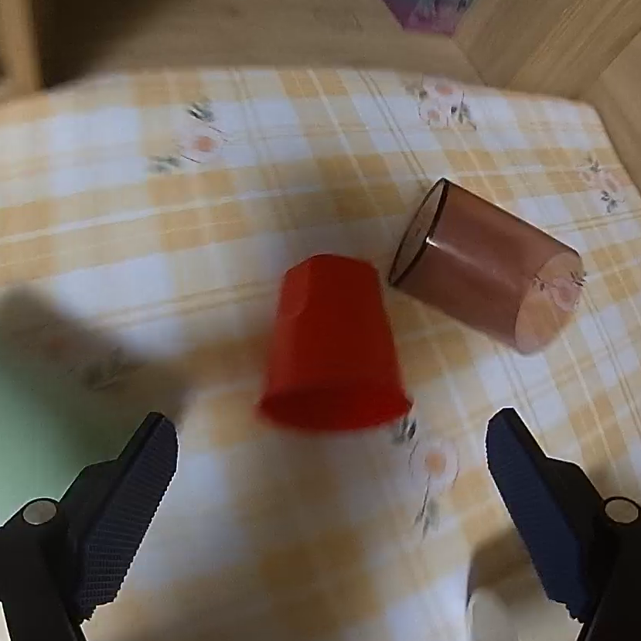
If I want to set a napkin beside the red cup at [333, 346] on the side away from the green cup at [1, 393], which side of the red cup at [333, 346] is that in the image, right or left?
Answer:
right
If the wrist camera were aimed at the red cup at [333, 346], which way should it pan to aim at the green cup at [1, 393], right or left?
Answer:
left
